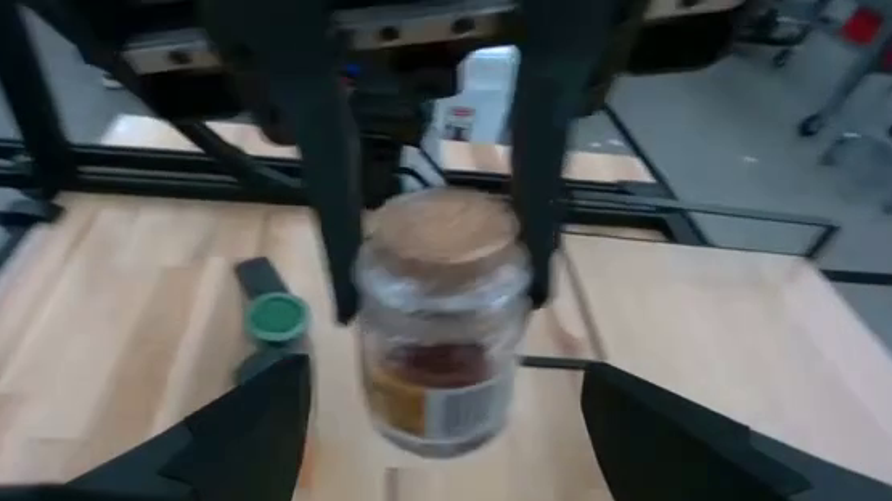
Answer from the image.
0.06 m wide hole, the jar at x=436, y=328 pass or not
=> Yes
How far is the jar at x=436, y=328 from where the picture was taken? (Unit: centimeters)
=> Roughly 10.9 cm
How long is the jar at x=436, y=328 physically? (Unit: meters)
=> Roughly 0.066 m
